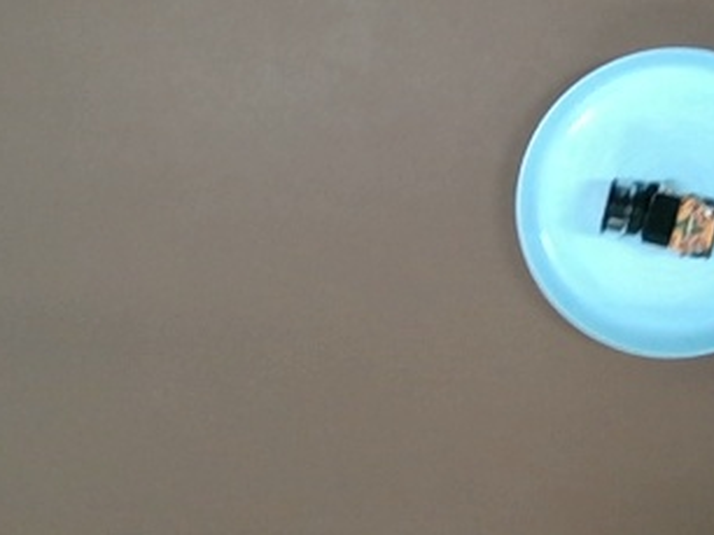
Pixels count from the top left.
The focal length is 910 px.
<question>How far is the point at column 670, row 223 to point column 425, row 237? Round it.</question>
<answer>around 16 cm</answer>
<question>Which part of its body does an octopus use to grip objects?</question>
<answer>The suckers on its arms</answer>
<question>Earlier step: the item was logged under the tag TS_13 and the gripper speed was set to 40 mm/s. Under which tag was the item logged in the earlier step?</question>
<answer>TS_13</answer>
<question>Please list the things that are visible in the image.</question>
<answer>A light blue plate, a small black and orange patterned object, and a brown surface.</answer>
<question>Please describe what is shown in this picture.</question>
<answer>A light blue plate holding a small black and orange patterned object rests on a plain brown surface, partly cut off by the right edge of the picture.</answer>
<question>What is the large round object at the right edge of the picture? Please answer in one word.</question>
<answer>Plate</answer>
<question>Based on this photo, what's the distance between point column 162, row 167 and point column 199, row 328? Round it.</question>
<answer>around 11 cm</answer>
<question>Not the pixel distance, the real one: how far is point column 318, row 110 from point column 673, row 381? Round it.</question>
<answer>around 29 cm</answer>
